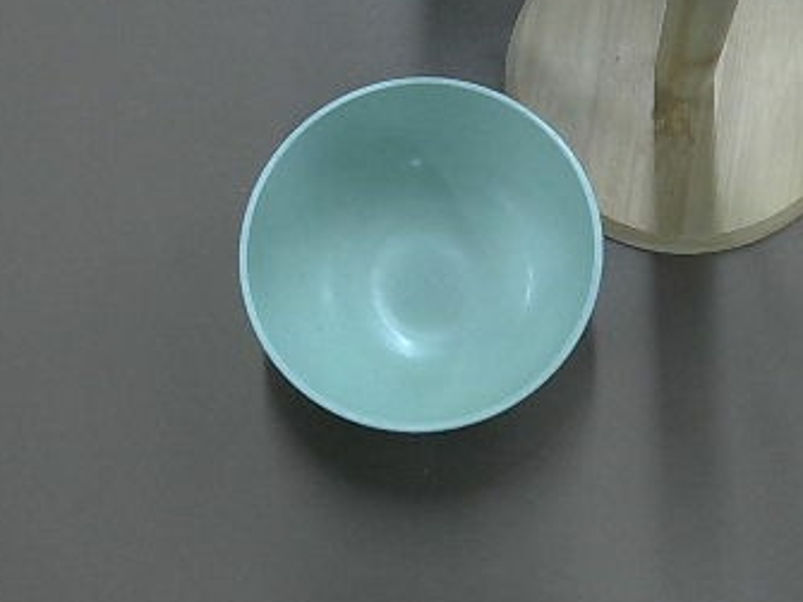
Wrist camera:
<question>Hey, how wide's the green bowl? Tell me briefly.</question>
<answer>My estimate is 0.134 m.</answer>
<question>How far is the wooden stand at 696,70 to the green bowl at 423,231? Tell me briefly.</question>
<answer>It's about 0.129 m.</answer>
